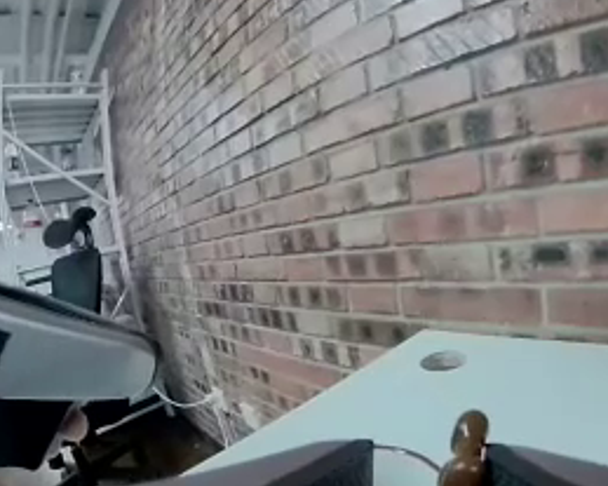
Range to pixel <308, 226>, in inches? 27.5in or so.
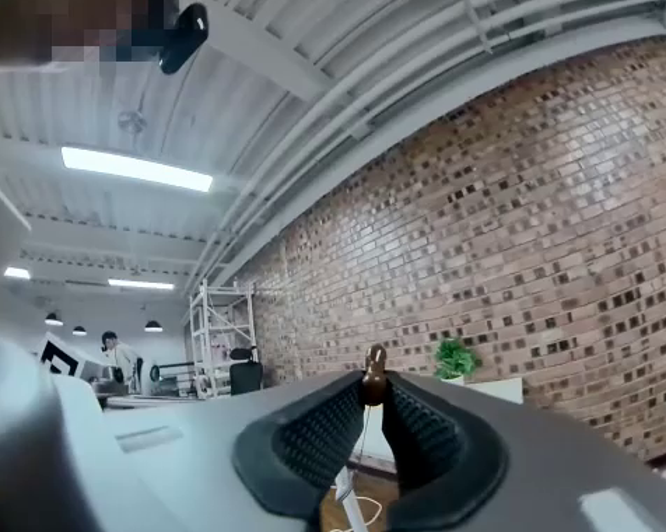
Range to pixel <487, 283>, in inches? 33.4in or so.
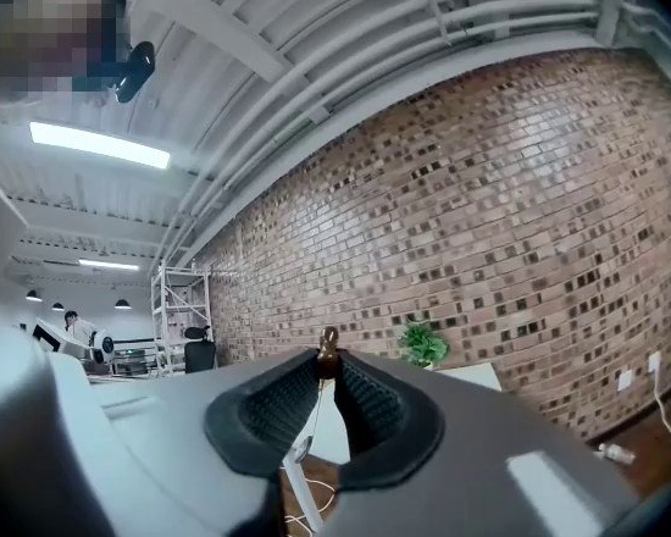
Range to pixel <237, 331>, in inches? 67.5in or so.
